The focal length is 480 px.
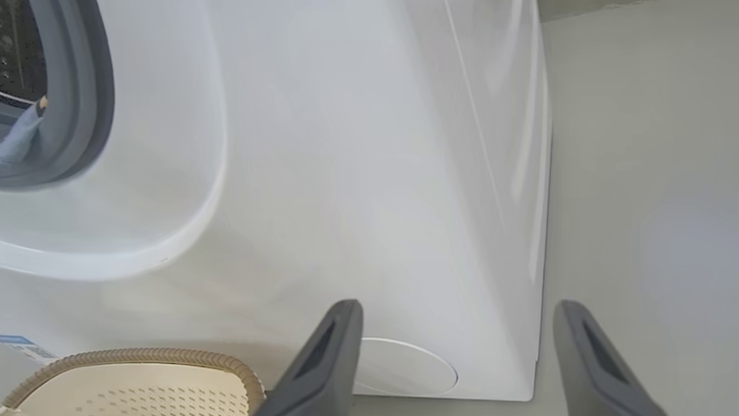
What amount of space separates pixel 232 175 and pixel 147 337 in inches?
10.35

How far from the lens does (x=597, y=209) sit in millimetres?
508

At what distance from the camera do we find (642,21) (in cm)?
76.6

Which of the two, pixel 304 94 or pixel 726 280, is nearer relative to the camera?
pixel 304 94

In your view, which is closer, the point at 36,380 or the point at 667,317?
the point at 667,317

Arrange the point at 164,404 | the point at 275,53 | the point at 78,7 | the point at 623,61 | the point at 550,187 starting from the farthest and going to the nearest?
the point at 623,61
the point at 550,187
the point at 164,404
the point at 78,7
the point at 275,53

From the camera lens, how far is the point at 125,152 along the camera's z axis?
0.966 feet

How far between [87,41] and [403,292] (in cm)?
20.4

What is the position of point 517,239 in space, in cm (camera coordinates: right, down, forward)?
(11.1, 2.4, 34.6)

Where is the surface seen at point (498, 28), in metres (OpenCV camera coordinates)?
(0.085, -0.117, 0.312)

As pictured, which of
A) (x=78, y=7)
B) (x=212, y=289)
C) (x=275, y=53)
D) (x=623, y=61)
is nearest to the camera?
(x=275, y=53)

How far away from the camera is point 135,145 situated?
28.8 cm

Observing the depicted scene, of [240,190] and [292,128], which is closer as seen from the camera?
[292,128]

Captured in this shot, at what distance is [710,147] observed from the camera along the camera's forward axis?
51.2 cm

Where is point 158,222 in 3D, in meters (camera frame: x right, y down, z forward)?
(-0.136, 0.010, 0.334)

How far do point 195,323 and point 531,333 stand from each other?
272mm

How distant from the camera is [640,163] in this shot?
0.535 meters

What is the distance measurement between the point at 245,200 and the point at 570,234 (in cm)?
36.6

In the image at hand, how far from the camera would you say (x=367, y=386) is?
0.415m

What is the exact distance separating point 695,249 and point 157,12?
471 mm

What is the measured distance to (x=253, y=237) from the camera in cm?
29.2

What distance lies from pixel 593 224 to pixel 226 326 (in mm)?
377

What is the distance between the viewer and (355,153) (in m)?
0.221
